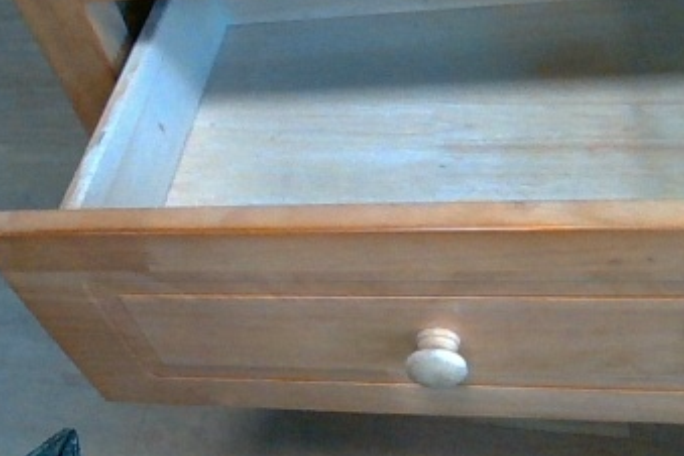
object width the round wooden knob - 2.2 centimetres
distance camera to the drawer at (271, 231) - 29.4 centimetres
